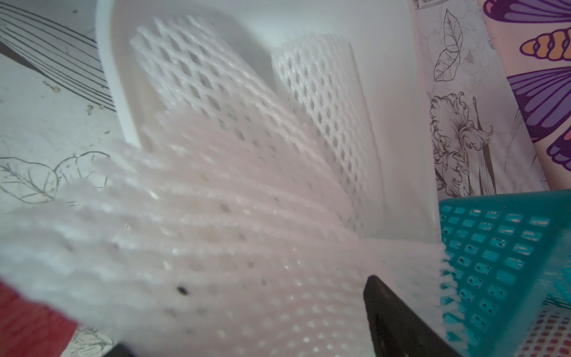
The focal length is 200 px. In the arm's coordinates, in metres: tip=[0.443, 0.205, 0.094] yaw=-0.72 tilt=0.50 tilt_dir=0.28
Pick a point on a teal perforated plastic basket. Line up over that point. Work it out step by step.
Teal perforated plastic basket: at (506, 234)
Going straight down, the gripper lands at: (255, 232)
Error right in the picture ~ 0.165 m
Error up in the picture ~ 0.010 m
Picture right, in the arm's axes = (cos(yaw), sin(yaw)) = (cos(-0.72), sin(-0.72)) = (0.752, -0.659)
Picture up, in the arm's axes = (-sin(yaw), cos(yaw)) = (0.659, 0.752)
Move = error right * picture right + error up * picture up = 0.165 * (0.752, -0.659) + 0.010 * (0.659, 0.752) = (0.131, -0.101) m
Goal = tip + move = (0.443, 0.205) + (0.131, -0.101) = (0.574, 0.104) m
Distance to move = sqrt(0.131**2 + (-0.101)**2) = 0.165 m
Lined up to begin with (within 0.02 m)? 0.165 >= 0.02, so no
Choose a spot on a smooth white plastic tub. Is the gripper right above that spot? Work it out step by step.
Smooth white plastic tub: at (383, 60)
Going straight down, the gripper lands at: (255, 232)
Error right in the picture ~ 0.078 m
Error up in the picture ~ 0.122 m
Picture right, in the arm's axes = (cos(yaw), sin(yaw)) = (cos(-0.72), sin(-0.72)) = (0.752, -0.659)
Picture up, in the arm's axes = (-sin(yaw), cos(yaw)) = (0.659, 0.752)
Move = error right * picture right + error up * picture up = 0.078 * (0.752, -0.659) + 0.122 * (0.659, 0.752) = (0.139, 0.040) m
Goal = tip + move = (0.443, 0.205) + (0.139, 0.040) = (0.582, 0.245) m
Distance to move = sqrt(0.139**2 + 0.040**2) = 0.145 m
Lined up (within 0.02 m)? 0.145 >= 0.02, so no
